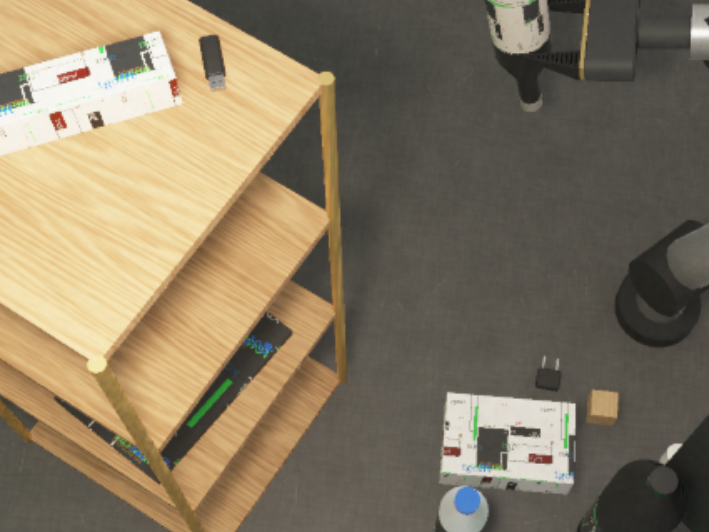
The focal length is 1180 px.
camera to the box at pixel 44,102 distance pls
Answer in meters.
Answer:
The distance between the lens and the box at pixel 44,102 is 0.89 m.
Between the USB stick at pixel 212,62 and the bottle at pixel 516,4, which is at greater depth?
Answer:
Of the two, the USB stick at pixel 212,62 and the bottle at pixel 516,4, the farther is the bottle.
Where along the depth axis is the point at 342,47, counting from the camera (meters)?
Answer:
Measured from the camera, the point at 342,47 is 1.83 m away.
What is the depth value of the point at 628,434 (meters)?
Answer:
The camera sees the point at 628,434 at a depth of 1.56 m.
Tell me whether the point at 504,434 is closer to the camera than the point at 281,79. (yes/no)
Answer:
no
